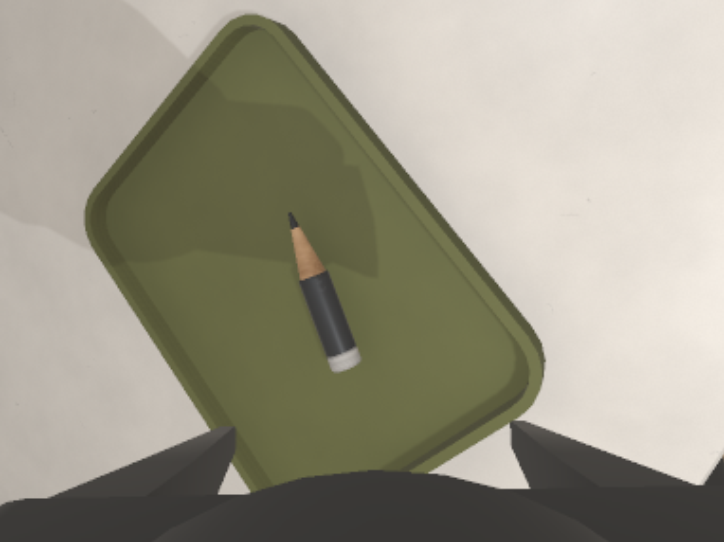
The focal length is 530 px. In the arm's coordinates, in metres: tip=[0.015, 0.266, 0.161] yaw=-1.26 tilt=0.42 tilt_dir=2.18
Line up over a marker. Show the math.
Marker: pixel (323, 304)
Going straight down, the gripper lands at: (468, 315)
Gap right in the picture ≈ -0.072 m
Gap up in the picture ≈ 0.003 m
Picture right, in the arm's axes = (cos(yaw), sin(yaw)) = (cos(-1.26), sin(-1.26)) = (0.306, -0.952)
Picture up, in the arm's axes = (-sin(yaw), cos(yaw)) = (0.952, 0.306)
Move = gap right × picture right + gap up × picture up = -0.072 × (0.306, -0.952) + 0.003 × (0.952, 0.306) = (-0.019, 0.069) m
New position = tip + move = (0.015, 0.266) + (-0.019, 0.069) = (-0.004, 0.335) m
Distance to move = √((-0.019)² + 0.069²) = 0.072 m
Lined up to begin with (within 0.02 m)? 0.072 ≥ 0.02, so no
